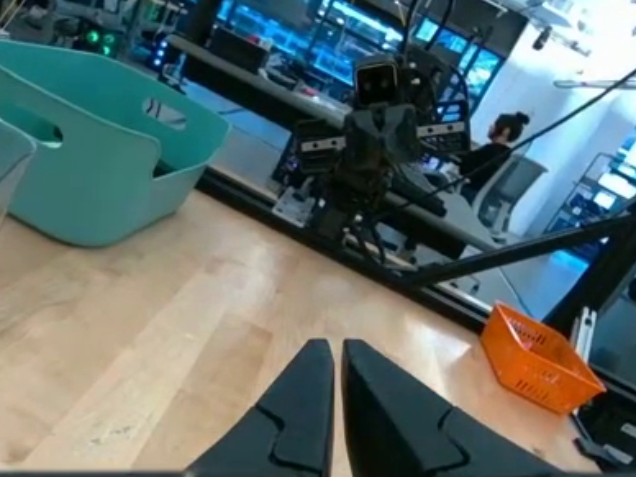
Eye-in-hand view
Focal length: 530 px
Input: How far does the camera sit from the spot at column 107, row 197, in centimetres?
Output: About 42.6 centimeters.
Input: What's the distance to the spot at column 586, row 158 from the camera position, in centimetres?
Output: I'd say 468.4 centimeters.
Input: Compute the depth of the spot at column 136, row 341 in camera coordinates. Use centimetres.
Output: 37.5 centimeters, roughly.
